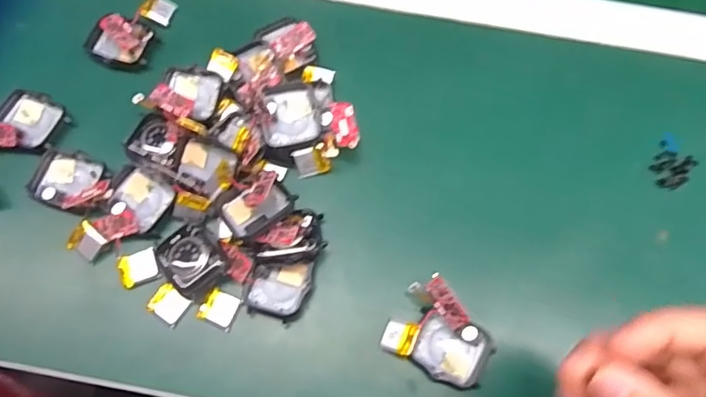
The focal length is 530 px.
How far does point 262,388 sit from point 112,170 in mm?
170

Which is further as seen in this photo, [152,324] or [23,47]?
[23,47]

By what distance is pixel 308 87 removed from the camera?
1.140 ft

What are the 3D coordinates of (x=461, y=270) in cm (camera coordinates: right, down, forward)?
(17.1, 11.4, 83.4)

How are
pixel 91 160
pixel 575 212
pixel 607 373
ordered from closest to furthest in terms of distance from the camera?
1. pixel 607 373
2. pixel 91 160
3. pixel 575 212

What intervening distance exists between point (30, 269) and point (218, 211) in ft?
0.42

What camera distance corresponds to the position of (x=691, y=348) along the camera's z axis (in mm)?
210

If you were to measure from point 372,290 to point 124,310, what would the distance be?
15.4 cm

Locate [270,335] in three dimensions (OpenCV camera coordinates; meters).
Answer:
(-0.051, 0.084, 0.322)

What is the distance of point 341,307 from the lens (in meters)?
0.33

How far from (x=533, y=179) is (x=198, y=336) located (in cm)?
61.1

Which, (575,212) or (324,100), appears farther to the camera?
(575,212)

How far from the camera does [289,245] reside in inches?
12.56

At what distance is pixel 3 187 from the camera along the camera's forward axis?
1.131 feet

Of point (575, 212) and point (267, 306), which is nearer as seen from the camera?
point (267, 306)

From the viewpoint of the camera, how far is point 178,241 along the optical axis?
0.32 m

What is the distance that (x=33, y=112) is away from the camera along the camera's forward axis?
363 mm

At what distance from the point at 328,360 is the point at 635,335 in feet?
0.57

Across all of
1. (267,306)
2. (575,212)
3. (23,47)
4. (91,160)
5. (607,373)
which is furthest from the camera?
(575,212)

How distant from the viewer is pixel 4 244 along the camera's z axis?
339 mm

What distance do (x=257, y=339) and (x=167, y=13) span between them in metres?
0.24

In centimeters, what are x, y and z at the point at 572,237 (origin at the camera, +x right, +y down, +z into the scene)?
(32.9, 5.9, 79.0)

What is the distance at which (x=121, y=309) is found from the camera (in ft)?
1.06
